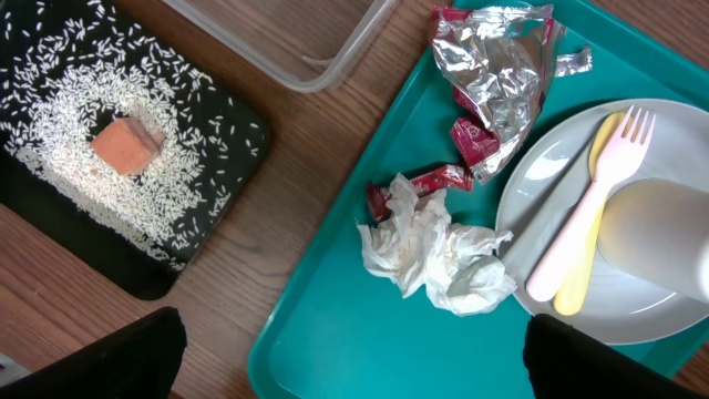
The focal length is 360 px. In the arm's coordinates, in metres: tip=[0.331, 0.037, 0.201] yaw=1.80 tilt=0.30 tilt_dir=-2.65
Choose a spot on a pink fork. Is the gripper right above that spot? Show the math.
Pink fork: at (624, 153)
Where the gripper would land: (372, 205)
Offset right in the image ≈ 0.175 m
Offset up in the image ≈ 0.043 m
Image right, in the arm's axes = (cos(yaw), sin(yaw)) = (cos(1.80), sin(1.80)) = (-0.227, 0.974)
Image up, in the arm's axes = (-sin(yaw), cos(yaw)) = (-0.974, -0.227)
Move = offset right * image right + offset up * image up = 0.175 * (-0.227, 0.974) + 0.043 * (-0.974, -0.227) = (-0.082, 0.161) m
Goal = tip + move = (0.331, 0.037) + (-0.082, 0.161) = (0.249, 0.198) m
Length of the move = sqrt((-0.082)^2 + 0.161^2) = 0.181 m
Lined up (within 0.02 m)? 0.181 >= 0.02, so no
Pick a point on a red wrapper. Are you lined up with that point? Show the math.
Red wrapper: at (476, 142)
Where the gripper would land: (372, 205)
Offset right in the image ≈ 0.070 m
Offset up in the image ≈ 0.049 m
Image right, in the arm's axes = (cos(yaw), sin(yaw)) = (cos(1.80), sin(1.80)) = (-0.227, 0.974)
Image up, in the arm's axes = (-sin(yaw), cos(yaw)) = (-0.974, -0.227)
Move = offset right * image right + offset up * image up = 0.070 * (-0.227, 0.974) + 0.049 * (-0.974, -0.227) = (-0.064, 0.057) m
Goal = tip + move = (0.331, 0.037) + (-0.064, 0.057) = (0.267, 0.094) m
Length of the move = sqrt((-0.064)^2 + 0.057^2) = 0.086 m
Lined up (within 0.02 m)? 0.086 >= 0.02, so no
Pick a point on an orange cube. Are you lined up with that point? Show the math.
Orange cube: at (124, 144)
Where the gripper would land: (372, 205)
Offset right in the image ≈ -0.197 m
Offset up in the image ≈ 0.043 m
Image right, in the arm's axes = (cos(yaw), sin(yaw)) = (cos(1.80), sin(1.80)) = (-0.227, 0.974)
Image up, in the arm's axes = (-sin(yaw), cos(yaw)) = (-0.974, -0.227)
Move = offset right * image right + offset up * image up = -0.197 * (-0.227, 0.974) + 0.043 * (-0.974, -0.227) = (0.003, -0.202) m
Goal = tip + move = (0.331, 0.037) + (0.003, -0.202) = (0.334, -0.165) m
Length of the move = sqrt(0.003^2 + (-0.202)^2) = 0.202 m
Lined up (within 0.02 m)? 0.202 >= 0.02, so no
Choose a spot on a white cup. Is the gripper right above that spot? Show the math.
White cup: at (654, 233)
Where the gripper would land: (372, 205)
Offset right in the image ≈ 0.181 m
Offset up in the image ≈ -0.006 m
Image right, in the arm's axes = (cos(yaw), sin(yaw)) = (cos(1.80), sin(1.80)) = (-0.227, 0.974)
Image up, in the arm's axes = (-sin(yaw), cos(yaw)) = (-0.974, -0.227)
Move = offset right * image right + offset up * image up = 0.181 * (-0.227, 0.974) + (-0.006) * (-0.974, -0.227) = (-0.035, 0.178) m
Goal = tip + move = (0.331, 0.037) + (-0.035, 0.178) = (0.296, 0.215) m
Length of the move = sqrt((-0.035)^2 + 0.178^2) = 0.181 m
Lined up (within 0.02 m)? 0.181 >= 0.02, so no
